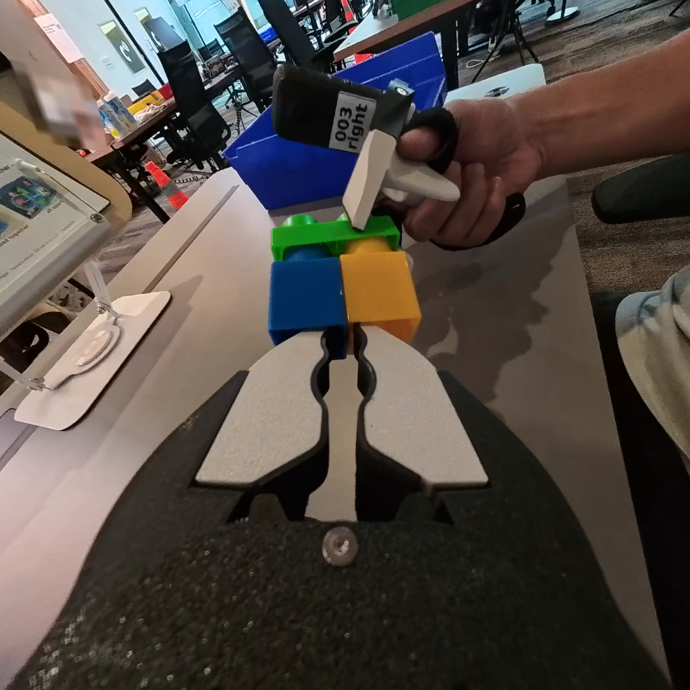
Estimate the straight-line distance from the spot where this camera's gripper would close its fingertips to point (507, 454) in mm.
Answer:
92

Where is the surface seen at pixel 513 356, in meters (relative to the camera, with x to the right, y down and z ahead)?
(0.118, 0.008, 0.203)

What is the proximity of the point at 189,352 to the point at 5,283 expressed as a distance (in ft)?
0.574

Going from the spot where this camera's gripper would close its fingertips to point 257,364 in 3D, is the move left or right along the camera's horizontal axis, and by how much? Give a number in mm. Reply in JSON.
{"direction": "left", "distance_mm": 29}

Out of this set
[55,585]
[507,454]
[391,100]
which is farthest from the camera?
[55,585]

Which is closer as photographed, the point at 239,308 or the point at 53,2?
the point at 239,308

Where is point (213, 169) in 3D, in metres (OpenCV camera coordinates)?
(-1.368, -1.832, 3.014)

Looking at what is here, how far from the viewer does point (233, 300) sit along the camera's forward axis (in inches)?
14.94

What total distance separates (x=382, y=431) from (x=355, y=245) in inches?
3.94

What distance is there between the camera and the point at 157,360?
14.17 inches

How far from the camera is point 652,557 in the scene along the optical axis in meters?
0.223

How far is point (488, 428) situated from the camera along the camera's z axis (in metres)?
0.075

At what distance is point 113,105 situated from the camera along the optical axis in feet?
6.770

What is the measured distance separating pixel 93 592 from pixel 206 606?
0.021 meters

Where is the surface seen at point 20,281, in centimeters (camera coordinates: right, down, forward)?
(-31.1, -6.1, 27.7)

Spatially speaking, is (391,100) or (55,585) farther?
(55,585)

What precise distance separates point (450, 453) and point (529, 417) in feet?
0.462

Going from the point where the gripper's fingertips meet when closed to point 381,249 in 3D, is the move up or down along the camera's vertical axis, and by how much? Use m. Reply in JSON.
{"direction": "up", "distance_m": 0.038}

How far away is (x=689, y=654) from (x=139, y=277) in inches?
30.67

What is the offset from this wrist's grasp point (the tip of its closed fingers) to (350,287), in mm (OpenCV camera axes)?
(4, -16, -16)

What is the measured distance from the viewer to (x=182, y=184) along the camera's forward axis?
11.662ft

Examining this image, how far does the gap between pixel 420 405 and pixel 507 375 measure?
14.6 cm

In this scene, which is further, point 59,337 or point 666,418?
point 59,337

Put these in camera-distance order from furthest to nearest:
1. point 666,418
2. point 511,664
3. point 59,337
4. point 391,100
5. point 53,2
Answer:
1. point 53,2
2. point 59,337
3. point 666,418
4. point 391,100
5. point 511,664

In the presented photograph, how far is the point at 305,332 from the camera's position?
11.5 centimetres

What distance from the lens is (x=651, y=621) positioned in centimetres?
11.8

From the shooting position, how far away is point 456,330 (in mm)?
232
